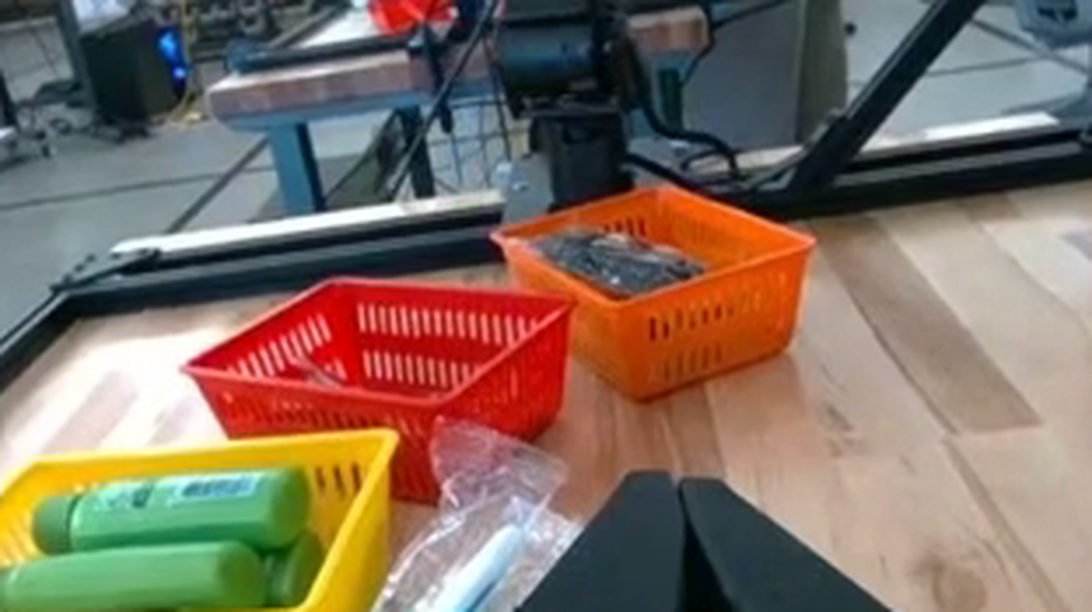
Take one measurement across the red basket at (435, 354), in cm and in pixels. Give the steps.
True span ≈ 16.6 cm
Opposite edges: (186, 373), (559, 404)
Span in the image = sqrt((559 - 186)^2 + (404 - 373)^2) = 374 px
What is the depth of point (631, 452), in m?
0.492
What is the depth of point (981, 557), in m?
0.388
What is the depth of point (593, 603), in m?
0.077
